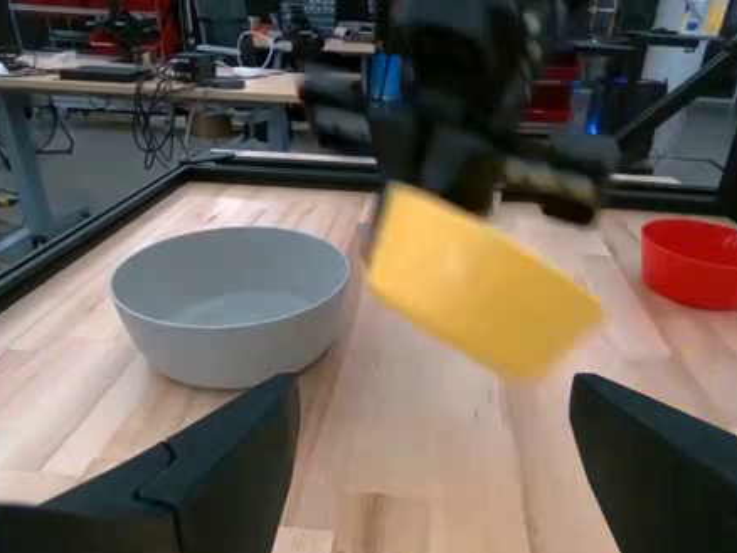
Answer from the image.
Measured at the fingertips, my distance to the grey bowl at (226, 293) is 36.4 cm.
Measured against the claw, the yellow bowl at (480, 293) lies right.
With respect to the gripper tips, the lateral displacement of the red bowl at (694, 276) is 25.2 cm right.
The z-distance from the camera to the yellow bowl at (480, 293) is 19.1 cm.
Looking down the gripper's axis, the fingertips are behind the red bowl at (694, 276) by 35.3 cm.
